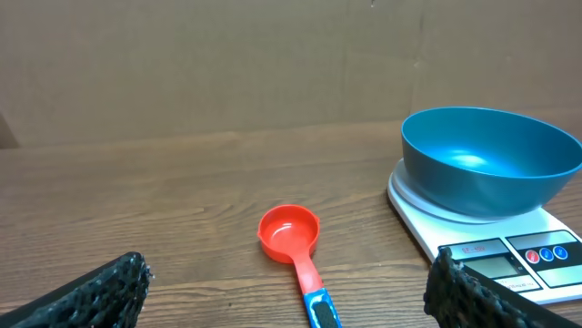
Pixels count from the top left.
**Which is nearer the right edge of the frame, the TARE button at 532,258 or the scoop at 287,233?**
The TARE button

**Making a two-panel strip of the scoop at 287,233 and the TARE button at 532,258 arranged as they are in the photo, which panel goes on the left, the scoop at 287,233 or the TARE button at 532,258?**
The scoop

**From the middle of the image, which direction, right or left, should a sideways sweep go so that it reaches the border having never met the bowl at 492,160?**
Left

